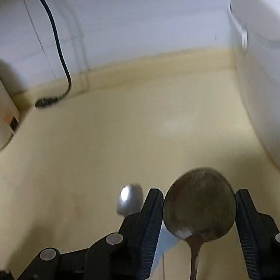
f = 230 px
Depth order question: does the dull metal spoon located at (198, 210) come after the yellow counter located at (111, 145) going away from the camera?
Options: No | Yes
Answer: No
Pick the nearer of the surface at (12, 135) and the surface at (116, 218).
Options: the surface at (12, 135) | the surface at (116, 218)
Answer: the surface at (116, 218)
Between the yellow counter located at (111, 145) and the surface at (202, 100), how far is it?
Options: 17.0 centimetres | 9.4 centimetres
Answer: 17.0 centimetres
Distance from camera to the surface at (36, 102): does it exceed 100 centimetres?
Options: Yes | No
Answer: No
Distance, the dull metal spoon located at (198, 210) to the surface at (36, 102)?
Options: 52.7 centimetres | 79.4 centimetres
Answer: 52.7 centimetres
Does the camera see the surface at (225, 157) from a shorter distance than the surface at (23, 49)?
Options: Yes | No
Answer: Yes
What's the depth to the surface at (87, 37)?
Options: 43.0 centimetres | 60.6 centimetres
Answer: 43.0 centimetres
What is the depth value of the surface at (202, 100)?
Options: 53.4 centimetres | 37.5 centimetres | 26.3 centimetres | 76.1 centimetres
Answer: 37.5 centimetres
